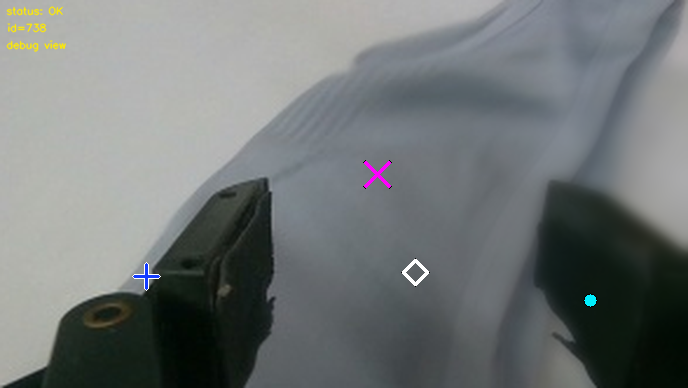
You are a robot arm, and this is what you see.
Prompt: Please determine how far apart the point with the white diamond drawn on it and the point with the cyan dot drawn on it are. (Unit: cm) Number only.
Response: 10

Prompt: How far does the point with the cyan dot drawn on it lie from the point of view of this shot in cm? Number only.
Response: 8

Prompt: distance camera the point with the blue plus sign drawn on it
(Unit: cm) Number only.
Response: 20

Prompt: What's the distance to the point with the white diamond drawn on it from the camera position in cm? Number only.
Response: 18

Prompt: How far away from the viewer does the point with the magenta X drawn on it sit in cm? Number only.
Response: 20

